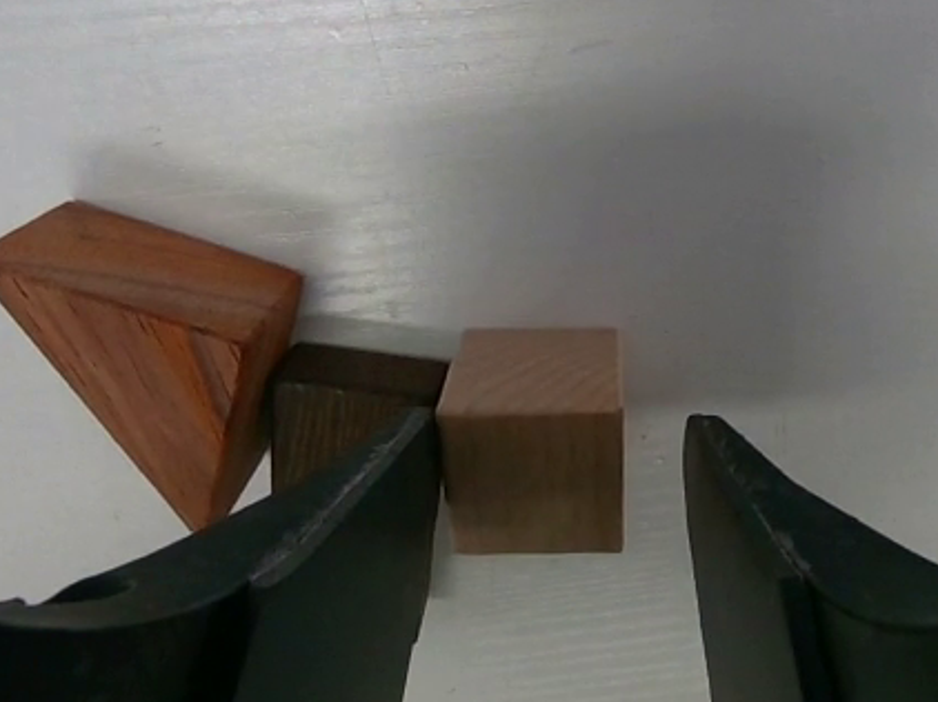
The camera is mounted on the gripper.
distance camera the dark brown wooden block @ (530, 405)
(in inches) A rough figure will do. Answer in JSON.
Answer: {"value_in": 5}
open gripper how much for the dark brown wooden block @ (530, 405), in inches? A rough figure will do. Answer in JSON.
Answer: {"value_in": 1}
